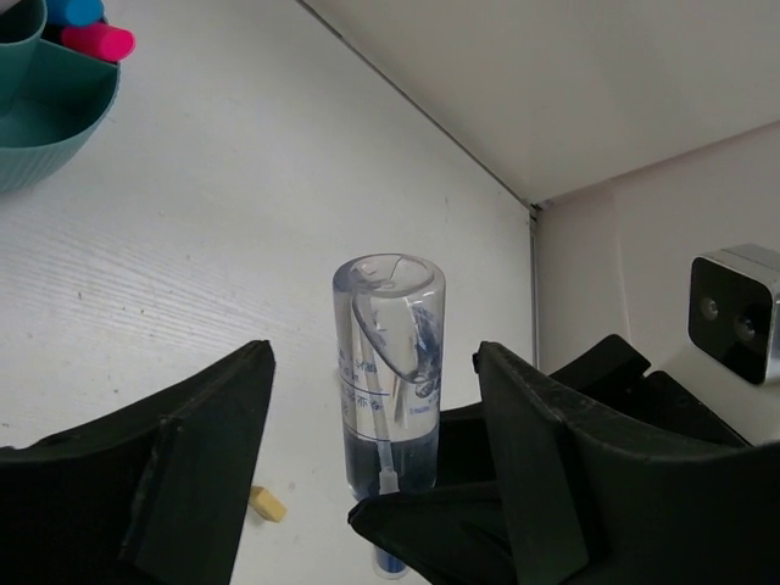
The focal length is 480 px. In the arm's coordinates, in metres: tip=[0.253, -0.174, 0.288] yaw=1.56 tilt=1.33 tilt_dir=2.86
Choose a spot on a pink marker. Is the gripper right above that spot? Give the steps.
Pink marker: pixel (104, 42)
Where the gripper would land: (374, 351)
Offset right in the image ≈ -0.060 m
Offset up in the image ≈ 0.198 m
Image right, in the arm's axes = (cos(yaw), sin(yaw)) = (cos(1.56), sin(1.56)) = (0.011, 1.000)
Image up, in the arm's axes = (-sin(yaw), cos(yaw)) = (-1.000, 0.011)
Move = offset right × image right + offset up × image up = -0.060 × (0.011, 1.000) + 0.198 × (-1.000, 0.011) = (-0.199, -0.058) m
Target = tip + move = (0.253, -0.174) + (-0.199, -0.058) = (0.054, -0.232) m
Distance to move = √((-0.199)² + (-0.058)²) = 0.207 m
Lined up (within 0.02 m)? 0.207 ≥ 0.02, so no
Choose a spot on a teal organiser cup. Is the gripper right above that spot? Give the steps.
Teal organiser cup: pixel (22, 43)
Where the gripper would land: (374, 351)
Offset right in the image ≈ -0.094 m
Offset up in the image ≈ 0.167 m
Image right, in the arm's axes = (cos(yaw), sin(yaw)) = (cos(1.56), sin(1.56)) = (0.011, 1.000)
Image up, in the arm's axes = (-sin(yaw), cos(yaw)) = (-1.000, 0.011)
Move = offset right × image right + offset up × image up = -0.094 × (0.011, 1.000) + 0.167 × (-1.000, 0.011) = (-0.168, -0.092) m
Target = tip + move = (0.253, -0.174) + (-0.168, -0.092) = (0.085, -0.266) m
Distance to move = √((-0.168)² + (-0.092)²) = 0.192 m
Lined up (within 0.02 m)? 0.192 ≥ 0.02, so no
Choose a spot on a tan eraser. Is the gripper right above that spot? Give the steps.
Tan eraser: pixel (263, 502)
Where the gripper would land: (374, 351)
Offset right in the image ≈ 0.135 m, ignoring height (the point only appears left of the landing spot because of the viewpoint)
Offset up in the image ≈ -0.068 m
Image right, in the arm's axes = (cos(yaw), sin(yaw)) = (cos(1.56), sin(1.56)) = (0.011, 1.000)
Image up, in the arm's axes = (-sin(yaw), cos(yaw)) = (-1.000, 0.011)
Move = offset right × image right + offset up × image up = 0.135 × (0.011, 1.000) + (-0.068) × (-1.000, 0.011) = (0.069, 0.134) m
Target = tip + move = (0.253, -0.174) + (0.069, 0.134) = (0.322, -0.040) m
Distance to move = √(0.069² + 0.134²) = 0.151 m
Lined up (within 0.02 m)? 0.151 ≥ 0.02, so no
